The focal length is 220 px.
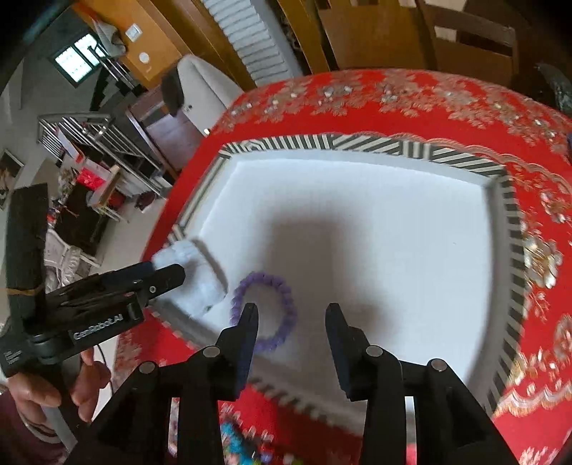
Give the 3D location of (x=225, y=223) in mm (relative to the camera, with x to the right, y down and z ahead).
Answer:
(-72, -35, 244)

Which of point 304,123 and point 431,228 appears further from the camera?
point 304,123

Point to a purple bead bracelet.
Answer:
[286,303]

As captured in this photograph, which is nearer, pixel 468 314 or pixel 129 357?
pixel 468 314

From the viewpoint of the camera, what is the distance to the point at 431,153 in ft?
0.501

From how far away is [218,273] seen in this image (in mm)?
218

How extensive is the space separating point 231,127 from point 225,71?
0.675 m

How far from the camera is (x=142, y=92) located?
1.974 m

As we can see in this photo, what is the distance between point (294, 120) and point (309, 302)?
0.269 meters

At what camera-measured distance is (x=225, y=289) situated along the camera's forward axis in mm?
208

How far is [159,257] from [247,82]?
3.197 feet

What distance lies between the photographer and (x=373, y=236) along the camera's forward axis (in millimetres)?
174

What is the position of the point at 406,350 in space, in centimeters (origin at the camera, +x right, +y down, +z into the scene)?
(8.4, 6.9, 13.1)

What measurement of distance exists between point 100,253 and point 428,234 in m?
3.235

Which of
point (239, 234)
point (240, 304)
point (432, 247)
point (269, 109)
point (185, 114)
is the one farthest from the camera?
point (185, 114)

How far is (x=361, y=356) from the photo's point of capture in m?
0.076

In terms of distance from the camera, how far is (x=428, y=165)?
0.544 feet

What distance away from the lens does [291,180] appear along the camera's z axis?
233mm
